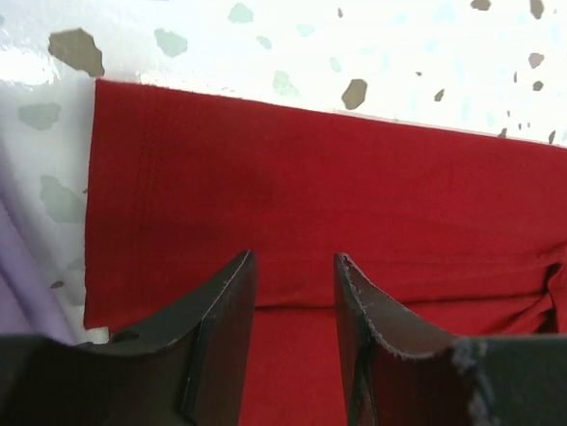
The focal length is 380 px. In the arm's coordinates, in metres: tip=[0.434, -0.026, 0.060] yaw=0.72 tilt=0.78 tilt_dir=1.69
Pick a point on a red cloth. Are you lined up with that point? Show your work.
Red cloth: at (487, 232)
Going straight down, the gripper lands at: (250, 226)
Gap right in the picture ≈ 0.191 m
Gap up in the picture ≈ -0.033 m
Picture right, in the arm's axes = (cos(yaw), sin(yaw)) = (cos(0.72), sin(0.72)) = (0.752, 0.659)
Picture up, in the arm's axes = (-sin(yaw), cos(yaw)) = (-0.659, 0.752)
Move = gap right · picture right + gap up · picture up = 0.191 · (0.752, 0.659) + (-0.033) · (-0.659, 0.752) = (0.165, 0.101) m
Goal = tip + move = (0.434, -0.026) + (0.165, 0.101) = (0.599, 0.075) m
Distance to move = √(0.165² + 0.101²) = 0.193 m
Lined up (within 0.02 m)? 0.193 ≥ 0.02, so no
